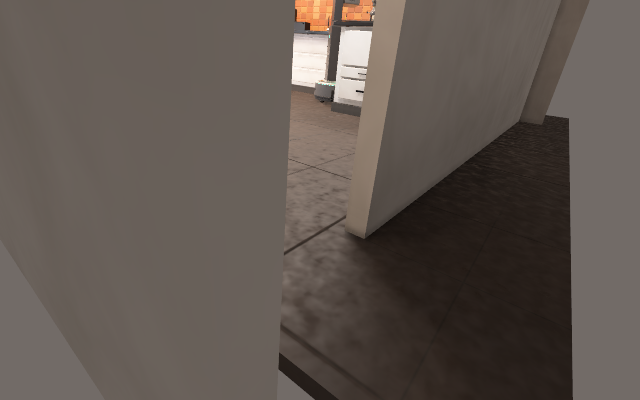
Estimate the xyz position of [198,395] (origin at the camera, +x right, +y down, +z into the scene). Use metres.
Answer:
(-0.084, 0.135, 0.212)

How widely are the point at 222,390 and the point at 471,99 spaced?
178.6 cm

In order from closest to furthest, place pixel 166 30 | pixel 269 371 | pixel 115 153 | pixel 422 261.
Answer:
1. pixel 166 30
2. pixel 115 153
3. pixel 269 371
4. pixel 422 261

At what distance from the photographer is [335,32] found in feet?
12.506

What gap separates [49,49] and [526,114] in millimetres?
5048

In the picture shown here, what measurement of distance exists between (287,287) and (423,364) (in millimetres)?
351

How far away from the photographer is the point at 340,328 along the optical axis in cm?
67.6

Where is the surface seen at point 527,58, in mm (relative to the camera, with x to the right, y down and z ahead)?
(1942, -1324, 2875)

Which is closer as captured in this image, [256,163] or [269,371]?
[256,163]

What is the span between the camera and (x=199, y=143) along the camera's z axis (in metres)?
0.124

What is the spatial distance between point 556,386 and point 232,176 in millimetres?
769

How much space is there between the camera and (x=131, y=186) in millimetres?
179

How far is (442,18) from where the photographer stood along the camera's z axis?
96.2 centimetres

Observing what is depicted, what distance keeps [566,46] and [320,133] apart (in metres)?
3.512

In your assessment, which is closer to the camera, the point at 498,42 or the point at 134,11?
the point at 134,11

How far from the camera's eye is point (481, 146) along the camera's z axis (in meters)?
2.368

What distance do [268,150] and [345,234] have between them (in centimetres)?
91.1

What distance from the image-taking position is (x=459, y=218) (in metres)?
1.239

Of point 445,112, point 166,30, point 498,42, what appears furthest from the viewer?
point 498,42

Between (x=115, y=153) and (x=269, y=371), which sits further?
(x=269, y=371)

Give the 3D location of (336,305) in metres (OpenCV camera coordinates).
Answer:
(0.040, 0.254, 0.738)

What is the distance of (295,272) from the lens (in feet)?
2.748

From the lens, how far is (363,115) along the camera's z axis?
2.957 ft
